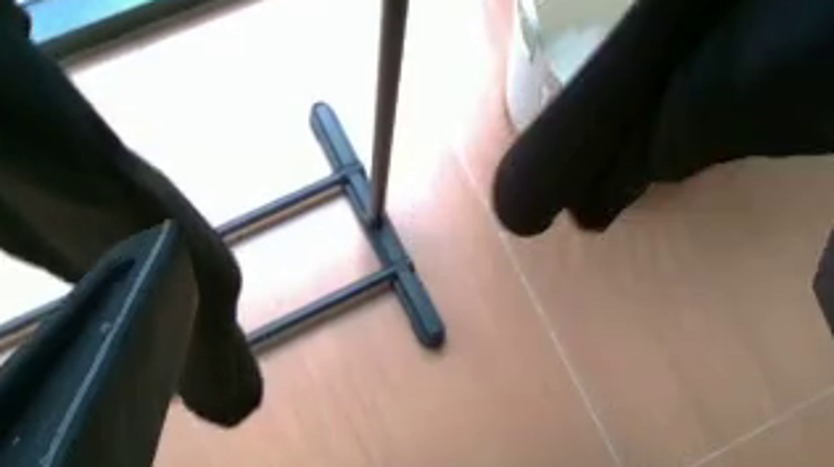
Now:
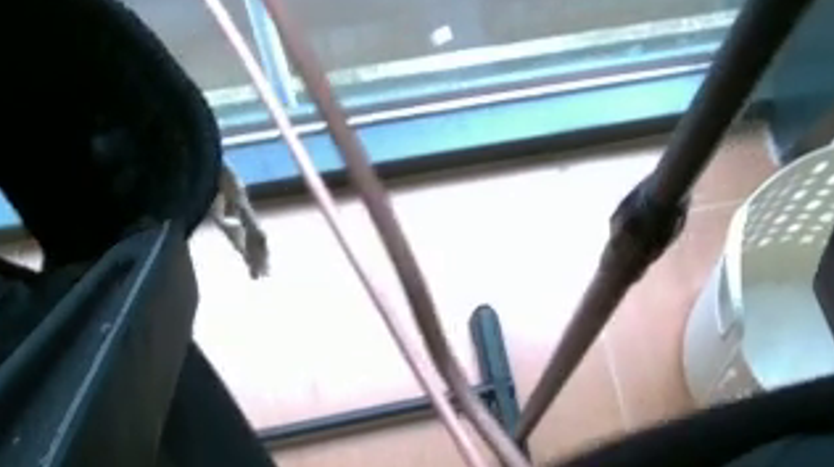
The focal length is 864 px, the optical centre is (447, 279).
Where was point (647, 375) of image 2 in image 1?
[482, 135]
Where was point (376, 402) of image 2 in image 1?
[238, 215]
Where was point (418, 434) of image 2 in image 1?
[283, 232]
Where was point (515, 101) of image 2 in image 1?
out of view
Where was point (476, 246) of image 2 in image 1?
[295, 53]
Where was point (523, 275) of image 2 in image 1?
[343, 70]
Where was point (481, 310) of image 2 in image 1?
[317, 107]
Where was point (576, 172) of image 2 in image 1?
out of view
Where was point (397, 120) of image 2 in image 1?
out of view
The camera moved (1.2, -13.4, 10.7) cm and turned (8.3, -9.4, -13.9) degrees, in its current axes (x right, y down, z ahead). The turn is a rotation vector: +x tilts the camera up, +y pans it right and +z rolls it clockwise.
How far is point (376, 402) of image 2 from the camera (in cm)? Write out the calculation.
Same point in image 1: (238, 215)
Lens distortion: small
With the camera's turn undone = (238, 215) rotated by (-8.3, 9.4, 13.9) degrees = (389, 309)
Shift in y = 309 − 402 = -93 px
Pixels from centre = 309 − 279 = 30 px
Depth = (focal length × move down − pixels from centre × move ahead) ÷ shift = (864 × (-13.4) − 30 × 10.7) ÷ (-93) = (-11577.6 − 321) ÷ (-93) = -11898.6 ÷ (-93) = 127.9 cm
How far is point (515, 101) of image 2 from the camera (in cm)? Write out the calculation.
Same point in image 1: out of view, so can't triangulate
Depth ≈ 145.3 cm
